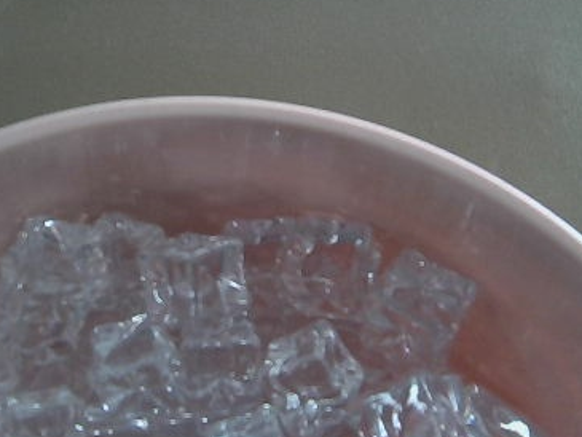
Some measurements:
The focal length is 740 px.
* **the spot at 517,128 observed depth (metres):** 0.23
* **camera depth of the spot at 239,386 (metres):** 0.18
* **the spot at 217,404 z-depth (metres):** 0.18
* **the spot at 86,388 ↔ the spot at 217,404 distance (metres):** 0.03
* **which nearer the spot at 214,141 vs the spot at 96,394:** spot at 214,141
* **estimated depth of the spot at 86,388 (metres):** 0.18
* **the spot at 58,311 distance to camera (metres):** 0.18
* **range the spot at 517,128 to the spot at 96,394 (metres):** 0.14
